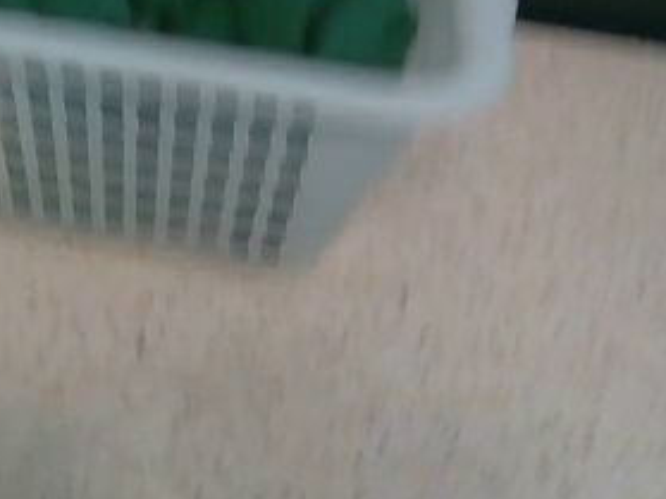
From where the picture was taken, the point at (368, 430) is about 291 millimeters away.
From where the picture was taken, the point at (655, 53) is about 498 millimeters away.
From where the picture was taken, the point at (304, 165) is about 263 millimeters away.
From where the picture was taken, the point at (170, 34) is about 266 millimeters away.
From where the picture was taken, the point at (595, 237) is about 380 millimeters away.
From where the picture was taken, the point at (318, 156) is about 259 millimeters away.
